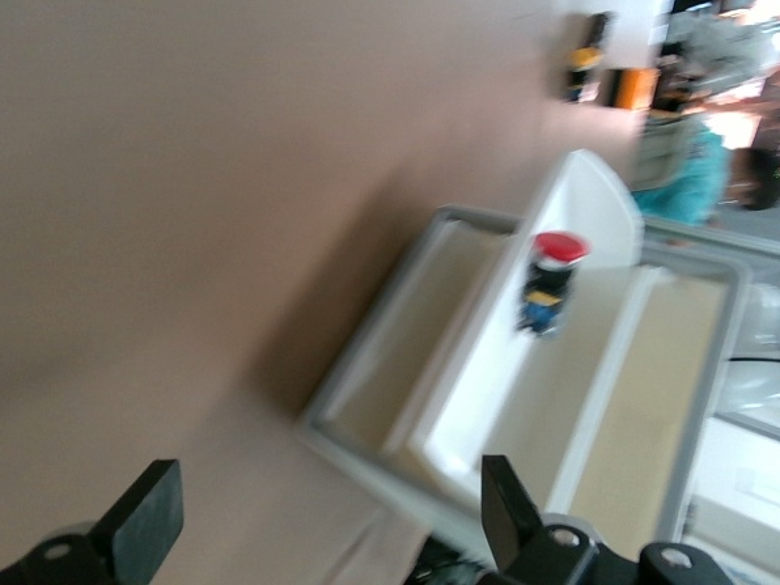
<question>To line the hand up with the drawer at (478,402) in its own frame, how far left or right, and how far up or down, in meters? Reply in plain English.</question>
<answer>It's 0.100 m right and 0.061 m down in the gripper's frame.</answer>
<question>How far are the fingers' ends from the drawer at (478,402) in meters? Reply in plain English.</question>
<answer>Distance is 0.269 m.</answer>
